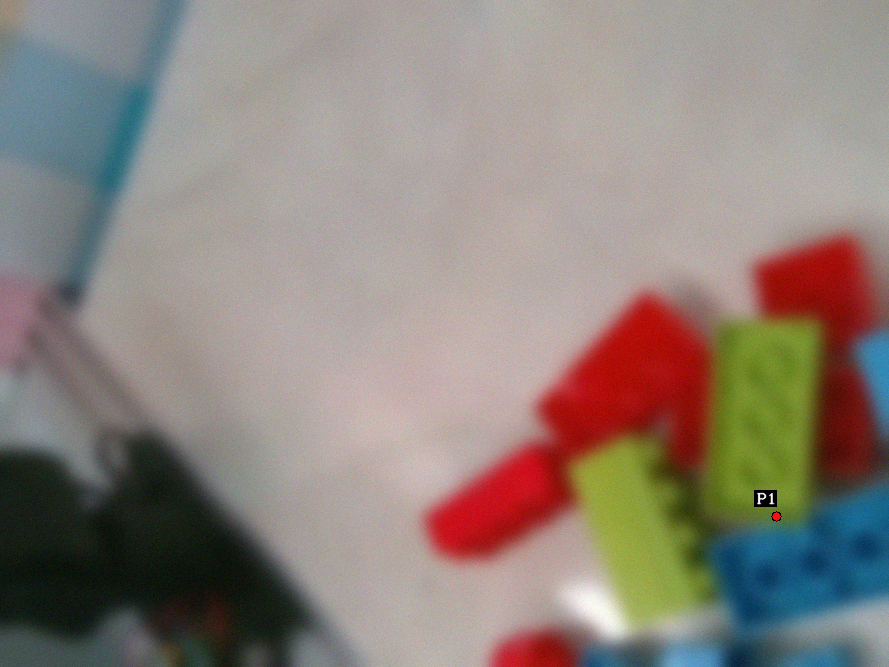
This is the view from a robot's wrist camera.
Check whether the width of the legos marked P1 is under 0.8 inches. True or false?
False.

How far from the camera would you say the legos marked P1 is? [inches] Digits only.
10.2

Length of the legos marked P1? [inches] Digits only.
2.6

